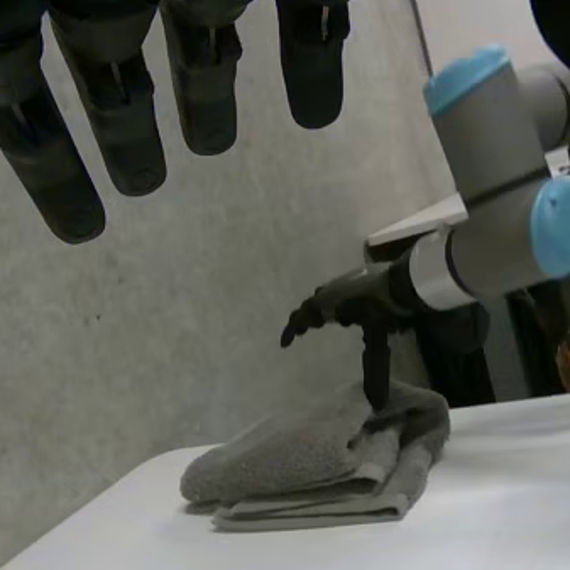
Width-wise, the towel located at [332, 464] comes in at 11.1 centimetres.
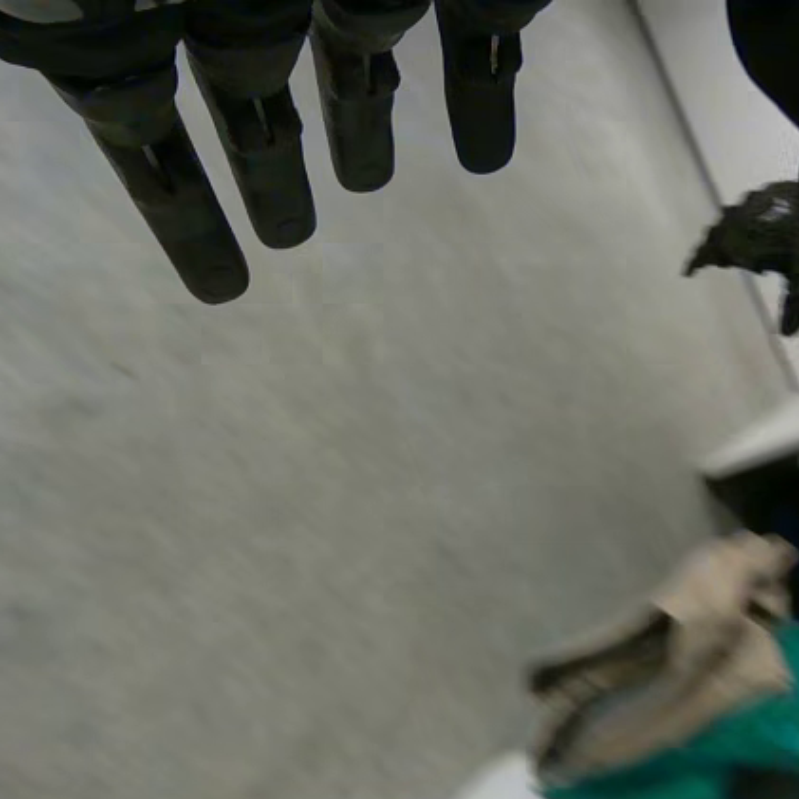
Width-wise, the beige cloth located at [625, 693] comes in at 9.2 centimetres.
